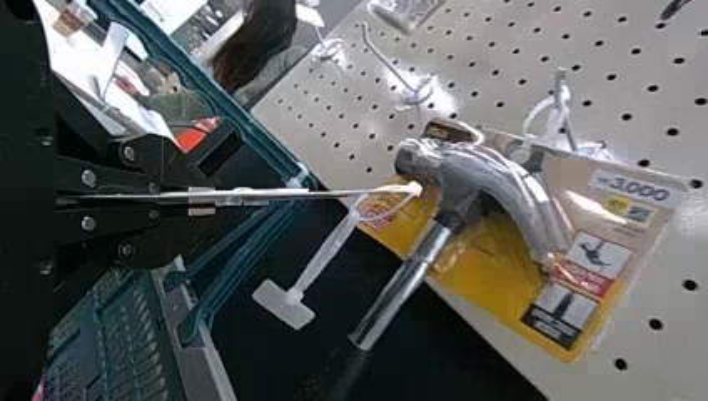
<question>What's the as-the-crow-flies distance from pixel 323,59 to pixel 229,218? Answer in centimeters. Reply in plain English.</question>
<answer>Taking depth into account, pixel 323,59 and pixel 229,218 are 23.9 cm apart.</answer>
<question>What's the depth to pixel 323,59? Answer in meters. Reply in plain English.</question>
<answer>Measured from the camera, pixel 323,59 is 0.481 m away.</answer>
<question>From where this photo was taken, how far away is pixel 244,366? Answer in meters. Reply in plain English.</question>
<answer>The depth of pixel 244,366 is 0.310 m.</answer>
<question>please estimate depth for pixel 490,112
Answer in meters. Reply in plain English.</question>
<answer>Seen from the camera, pixel 490,112 lies at a depth of 0.314 m.</answer>
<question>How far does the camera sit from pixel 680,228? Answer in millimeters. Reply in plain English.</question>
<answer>Looking through the camera, pixel 680,228 is about 211 mm away.</answer>
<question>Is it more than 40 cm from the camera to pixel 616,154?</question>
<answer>no</answer>
